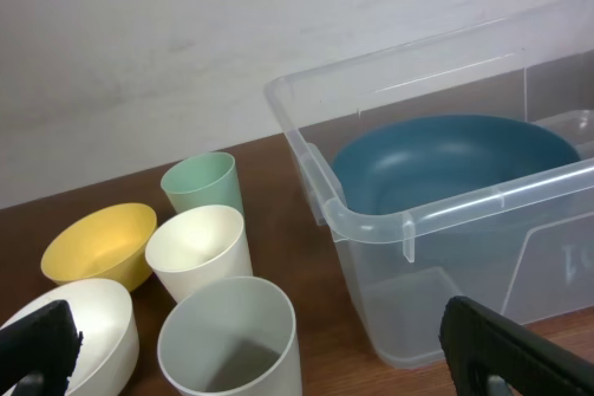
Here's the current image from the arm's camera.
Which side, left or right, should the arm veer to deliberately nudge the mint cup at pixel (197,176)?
left

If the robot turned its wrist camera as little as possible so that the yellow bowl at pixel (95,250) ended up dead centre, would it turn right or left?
left

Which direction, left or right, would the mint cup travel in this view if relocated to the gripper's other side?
right

